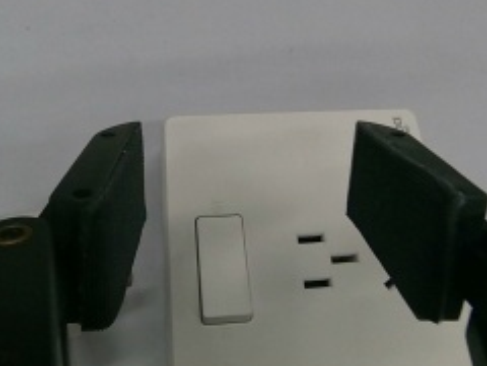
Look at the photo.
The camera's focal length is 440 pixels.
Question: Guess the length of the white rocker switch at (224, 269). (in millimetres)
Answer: Best guess, 29 mm.

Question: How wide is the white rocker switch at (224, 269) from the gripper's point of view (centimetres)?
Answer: Somewhere near 1.3 cm.

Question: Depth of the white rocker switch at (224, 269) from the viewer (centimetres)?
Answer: The camera is 12.4 cm from the white rocker switch at (224, 269).

